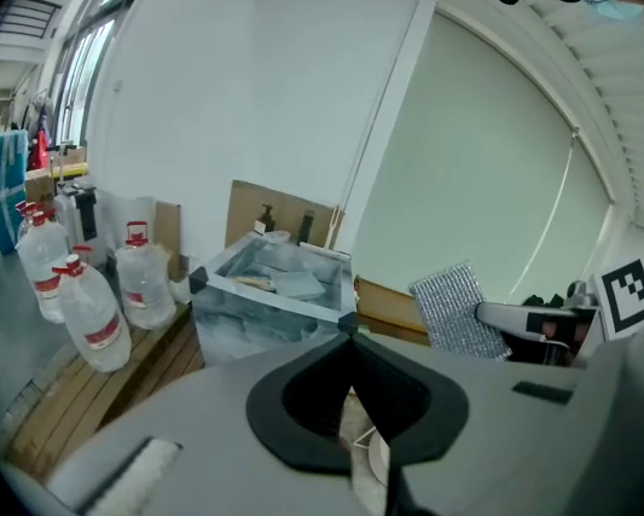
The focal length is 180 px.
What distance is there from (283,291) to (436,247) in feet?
3.21

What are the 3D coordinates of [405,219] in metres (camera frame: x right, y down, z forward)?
(0.490, -0.227, 0.987)

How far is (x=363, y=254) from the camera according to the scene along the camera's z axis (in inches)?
42.77

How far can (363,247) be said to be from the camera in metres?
1.07

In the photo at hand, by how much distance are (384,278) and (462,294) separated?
0.99 meters

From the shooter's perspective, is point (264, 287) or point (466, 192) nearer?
point (264, 287)

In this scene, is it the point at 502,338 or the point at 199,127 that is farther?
the point at 199,127

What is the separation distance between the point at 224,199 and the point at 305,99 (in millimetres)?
670

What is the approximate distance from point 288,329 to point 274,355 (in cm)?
47.6

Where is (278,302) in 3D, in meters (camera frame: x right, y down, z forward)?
(-0.123, 0.126, 0.511)

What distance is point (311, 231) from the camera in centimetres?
93.6

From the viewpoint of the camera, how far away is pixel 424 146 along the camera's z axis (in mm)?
817

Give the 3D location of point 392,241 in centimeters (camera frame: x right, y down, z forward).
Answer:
(42.3, -10.0, 104.5)

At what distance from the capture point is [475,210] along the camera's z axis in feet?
3.04

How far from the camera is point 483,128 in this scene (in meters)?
0.71

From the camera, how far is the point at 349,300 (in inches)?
23.91

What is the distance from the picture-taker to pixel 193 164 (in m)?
0.87

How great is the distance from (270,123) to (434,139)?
35.51 inches

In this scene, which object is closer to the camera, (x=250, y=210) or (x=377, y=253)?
(x=250, y=210)

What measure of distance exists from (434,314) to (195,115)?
1336mm

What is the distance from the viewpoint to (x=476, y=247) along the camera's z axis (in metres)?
1.02

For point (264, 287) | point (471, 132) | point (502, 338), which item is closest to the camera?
point (502, 338)

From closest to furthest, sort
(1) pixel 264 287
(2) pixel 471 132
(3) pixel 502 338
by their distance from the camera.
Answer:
1. (3) pixel 502 338
2. (1) pixel 264 287
3. (2) pixel 471 132
